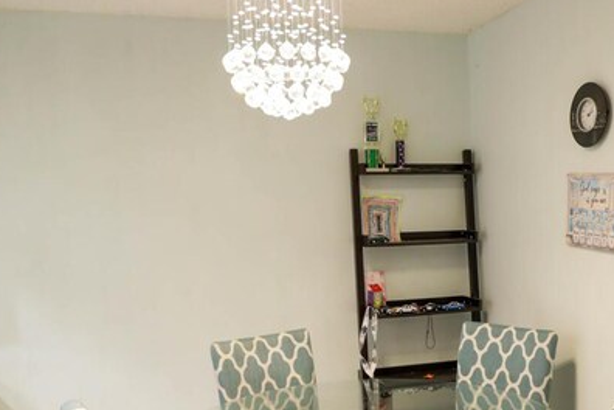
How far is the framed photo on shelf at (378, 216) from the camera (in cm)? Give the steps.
Edge pixels: (381, 194), (381, 243)
Physical size ≈ 26.3 cm
Size in pixels = 243 − 194 = 49 px
Focal length ≈ 670 px
Depth = focal length × physical size / size in pixels = 670 × 26.3 / 49 = 359.6 cm
